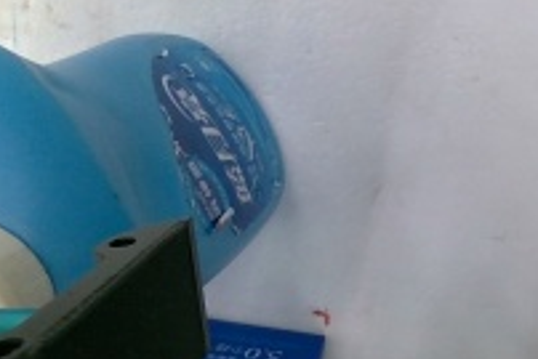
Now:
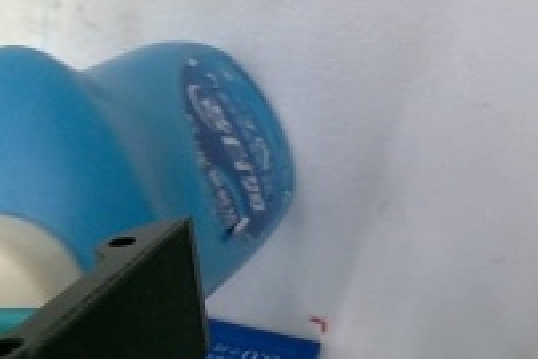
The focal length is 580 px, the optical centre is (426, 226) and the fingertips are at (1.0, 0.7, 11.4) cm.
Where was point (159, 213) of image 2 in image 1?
[131, 207]
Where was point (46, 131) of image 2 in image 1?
out of view
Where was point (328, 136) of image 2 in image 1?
[316, 123]
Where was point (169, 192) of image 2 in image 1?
[142, 185]
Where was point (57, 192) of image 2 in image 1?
[16, 190]
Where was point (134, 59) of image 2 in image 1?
[102, 52]
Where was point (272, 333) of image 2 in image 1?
[274, 329]
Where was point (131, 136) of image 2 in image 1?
[98, 130]
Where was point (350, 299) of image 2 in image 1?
[352, 289]
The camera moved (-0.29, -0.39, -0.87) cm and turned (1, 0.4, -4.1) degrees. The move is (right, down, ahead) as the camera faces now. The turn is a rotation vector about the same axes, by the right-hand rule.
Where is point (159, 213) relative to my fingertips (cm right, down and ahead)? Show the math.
Match in image 1: (131, 207)
Lens distortion: small
With the camera's turn undone = (131, 207) rotated by (-1, -0.4, 4.1) degrees = (128, 196)
Disparity in x = 128 - 159 = -31 px
Pixels from centre = 128 - 426 = -298 px
Depth = (focal length * move right - pixels from centre * move ahead) / disparity = (580 * (-0.29) - (-298) * (-0.87)) / (-31) = (-168.2 - 259.26) / (-31) = -427.46 / (-31) = 13.8 cm
Right of the camera = (x - centre x) * depth / focal length = (159 - 426) * 13.8 / 580 = -6.4 cm
Down from the camera = (y - centre y) * depth / focal length = (213 - 226) * 13.8 / 580 = -0.3 cm
From the fingertips = (right, down, depth) - fingertips = (-6.4, -0.3, 13.8) - (1.0, 0.7, 11.4) = (-7.4, -1.0, 2.4) cm
Between the fingers? no
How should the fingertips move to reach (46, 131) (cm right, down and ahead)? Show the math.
Match in image 1: out of view, so can't triangulate
Estimated depth ≈ 12.3 cm
Right of the camera = (x - centre x) * depth / focal length = (46 - 426) * 12.3 / 580 = -8.1 cm
Down from the camera = (y - centre y) * depth / focal length = (131 - 226) * 12.3 / 580 = -2.0 cm
From the fingertips = (right, down, depth) - fingertips = (-8.1, -2.0, 12.3) - (1.0, 0.7, 11.4) = (-9.1, -2.7, 0.9) cm
Between the fingers? no
